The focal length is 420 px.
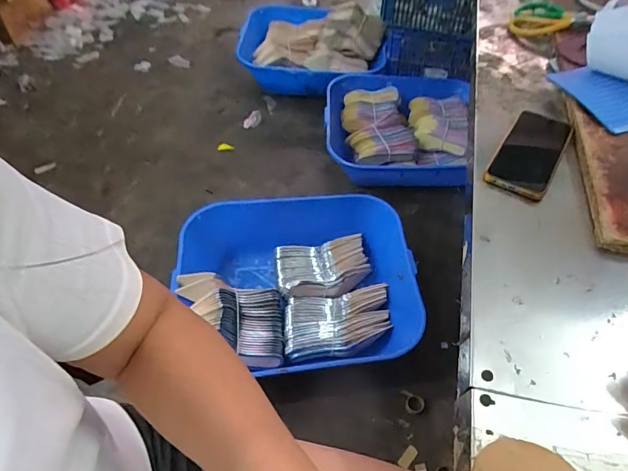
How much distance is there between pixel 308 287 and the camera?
3.792 ft

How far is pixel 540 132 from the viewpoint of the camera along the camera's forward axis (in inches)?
21.44

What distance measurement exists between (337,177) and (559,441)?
1320mm

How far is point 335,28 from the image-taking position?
1.799 m

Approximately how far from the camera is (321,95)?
5.646 feet

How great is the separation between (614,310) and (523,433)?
167 mm

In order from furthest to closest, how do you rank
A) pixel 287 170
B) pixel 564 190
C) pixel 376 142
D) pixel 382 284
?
pixel 287 170 → pixel 376 142 → pixel 382 284 → pixel 564 190

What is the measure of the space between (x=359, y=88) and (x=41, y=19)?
1551 mm

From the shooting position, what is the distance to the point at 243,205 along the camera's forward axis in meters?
1.261

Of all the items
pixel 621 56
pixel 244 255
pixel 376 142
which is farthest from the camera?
pixel 376 142

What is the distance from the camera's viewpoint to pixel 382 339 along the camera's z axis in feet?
3.484

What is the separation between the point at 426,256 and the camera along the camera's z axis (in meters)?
1.394

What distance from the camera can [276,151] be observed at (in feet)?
5.477

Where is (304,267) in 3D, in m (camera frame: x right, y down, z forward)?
(-0.022, 0.096, 1.233)

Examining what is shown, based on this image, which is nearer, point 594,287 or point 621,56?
point 594,287

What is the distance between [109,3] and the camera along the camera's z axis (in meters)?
2.256

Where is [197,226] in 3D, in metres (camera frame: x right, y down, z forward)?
(-0.307, -0.020, 1.200)

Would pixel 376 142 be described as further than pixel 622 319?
Yes

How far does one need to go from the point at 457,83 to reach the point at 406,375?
111.3cm

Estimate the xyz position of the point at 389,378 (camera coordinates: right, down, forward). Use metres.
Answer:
(0.202, 0.382, 1.080)

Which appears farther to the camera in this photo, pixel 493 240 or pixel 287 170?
pixel 287 170

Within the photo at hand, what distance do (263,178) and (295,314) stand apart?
611 mm

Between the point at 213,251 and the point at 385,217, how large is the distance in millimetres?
506
